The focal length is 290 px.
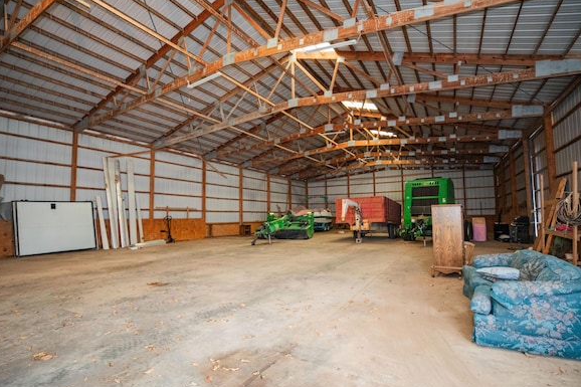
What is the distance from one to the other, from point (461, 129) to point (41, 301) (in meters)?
19.2

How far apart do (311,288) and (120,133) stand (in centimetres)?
1391

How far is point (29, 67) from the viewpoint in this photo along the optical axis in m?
9.59

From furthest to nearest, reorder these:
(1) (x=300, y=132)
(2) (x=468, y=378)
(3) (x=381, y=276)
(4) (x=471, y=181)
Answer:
(4) (x=471, y=181)
(1) (x=300, y=132)
(3) (x=381, y=276)
(2) (x=468, y=378)

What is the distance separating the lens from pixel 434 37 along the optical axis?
846cm

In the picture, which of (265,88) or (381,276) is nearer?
(381,276)

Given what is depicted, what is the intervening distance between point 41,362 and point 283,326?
2.45 meters

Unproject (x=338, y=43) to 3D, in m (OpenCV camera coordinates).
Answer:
(1.20, -3.77, 7.39)

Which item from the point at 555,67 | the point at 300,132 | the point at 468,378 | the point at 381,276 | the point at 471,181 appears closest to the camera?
the point at 468,378

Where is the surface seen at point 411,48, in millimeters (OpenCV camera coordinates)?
(3780, -4525, 9239)

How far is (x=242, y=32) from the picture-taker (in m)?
9.72

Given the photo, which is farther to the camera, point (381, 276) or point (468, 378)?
point (381, 276)

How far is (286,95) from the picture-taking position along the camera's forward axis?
15.1m

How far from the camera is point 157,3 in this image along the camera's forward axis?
27.6 ft

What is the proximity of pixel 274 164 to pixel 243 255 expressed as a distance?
15.8m

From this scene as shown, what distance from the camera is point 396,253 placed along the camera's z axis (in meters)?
9.99

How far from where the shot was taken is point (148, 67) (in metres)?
10.6

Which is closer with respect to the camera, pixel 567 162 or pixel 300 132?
pixel 567 162

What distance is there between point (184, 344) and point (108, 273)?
5.09 metres

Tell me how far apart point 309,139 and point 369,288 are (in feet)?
54.9

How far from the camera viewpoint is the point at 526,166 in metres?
14.0

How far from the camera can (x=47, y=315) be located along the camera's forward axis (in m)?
4.02

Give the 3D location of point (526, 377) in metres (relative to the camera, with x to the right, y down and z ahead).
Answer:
(1.94, 1.52, 2.44)
